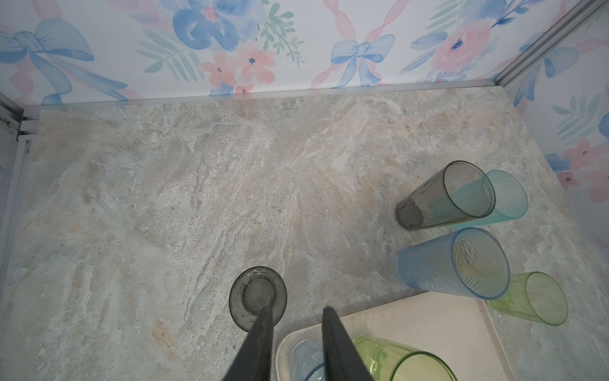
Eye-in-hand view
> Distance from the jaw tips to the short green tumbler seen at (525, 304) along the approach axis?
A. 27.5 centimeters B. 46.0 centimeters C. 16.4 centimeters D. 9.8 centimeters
C
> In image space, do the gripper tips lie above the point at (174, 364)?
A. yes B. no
A
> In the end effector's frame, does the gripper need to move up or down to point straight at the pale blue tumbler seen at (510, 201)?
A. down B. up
A
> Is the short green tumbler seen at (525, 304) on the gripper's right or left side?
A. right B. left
A
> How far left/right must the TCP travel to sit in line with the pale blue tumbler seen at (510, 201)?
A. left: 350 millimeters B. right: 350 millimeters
B
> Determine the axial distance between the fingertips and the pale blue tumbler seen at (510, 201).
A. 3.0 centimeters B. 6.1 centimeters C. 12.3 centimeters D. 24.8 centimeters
D
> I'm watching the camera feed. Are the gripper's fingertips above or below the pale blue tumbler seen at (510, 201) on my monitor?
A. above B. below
B
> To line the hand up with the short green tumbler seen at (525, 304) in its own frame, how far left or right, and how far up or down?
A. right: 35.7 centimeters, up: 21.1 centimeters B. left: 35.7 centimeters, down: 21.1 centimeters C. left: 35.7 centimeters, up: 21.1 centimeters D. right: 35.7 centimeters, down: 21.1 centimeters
D
